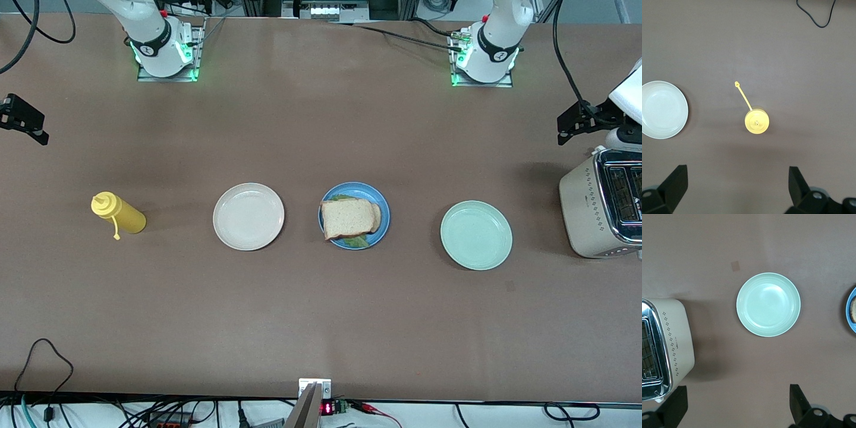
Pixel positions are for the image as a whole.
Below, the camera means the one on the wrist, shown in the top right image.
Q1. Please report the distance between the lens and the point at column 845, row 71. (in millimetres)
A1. 579mm

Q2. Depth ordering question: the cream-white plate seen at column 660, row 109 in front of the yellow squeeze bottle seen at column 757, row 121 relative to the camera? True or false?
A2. false

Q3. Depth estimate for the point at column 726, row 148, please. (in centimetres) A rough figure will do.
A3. 61cm

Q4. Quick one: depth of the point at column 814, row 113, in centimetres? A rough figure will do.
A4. 59cm

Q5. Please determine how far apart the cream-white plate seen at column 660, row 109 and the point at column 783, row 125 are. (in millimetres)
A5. 432mm

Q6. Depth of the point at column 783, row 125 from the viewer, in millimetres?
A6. 598mm

